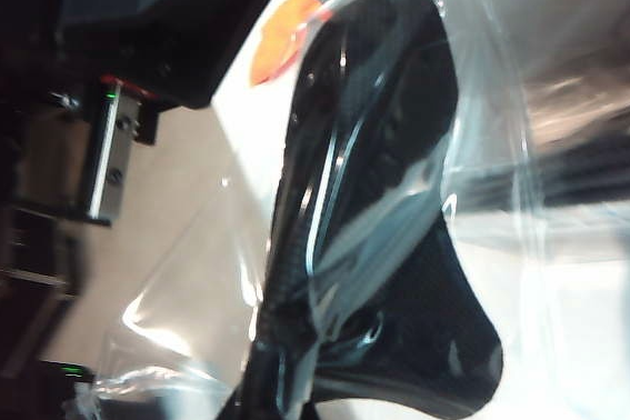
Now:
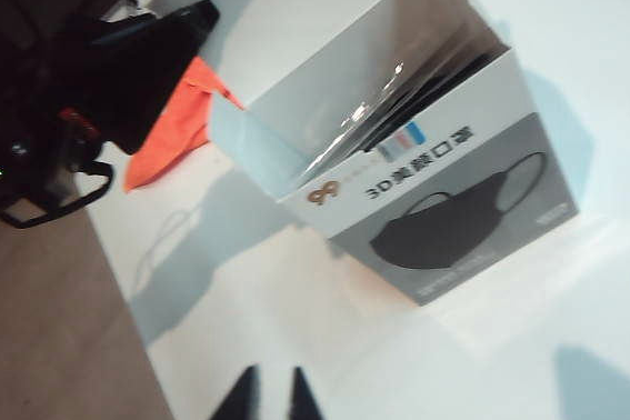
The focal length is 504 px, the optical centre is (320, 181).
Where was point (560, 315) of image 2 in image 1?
out of view
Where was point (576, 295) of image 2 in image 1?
out of view
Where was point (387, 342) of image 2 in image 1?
[551, 254]
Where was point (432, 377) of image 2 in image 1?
[614, 298]
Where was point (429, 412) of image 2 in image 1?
[607, 339]
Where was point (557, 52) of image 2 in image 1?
out of view
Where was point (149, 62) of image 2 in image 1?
out of view
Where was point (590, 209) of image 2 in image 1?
out of view
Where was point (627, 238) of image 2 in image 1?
out of view
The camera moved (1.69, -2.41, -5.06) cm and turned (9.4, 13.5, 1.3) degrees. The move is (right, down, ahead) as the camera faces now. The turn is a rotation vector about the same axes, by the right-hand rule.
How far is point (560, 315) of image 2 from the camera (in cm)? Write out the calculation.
In image 1: out of view, so can't triangulate
Estimated depth ≈ 30.1 cm
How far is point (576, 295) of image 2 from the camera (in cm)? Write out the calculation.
In image 1: out of view, so can't triangulate
Estimated depth ≈ 30.1 cm
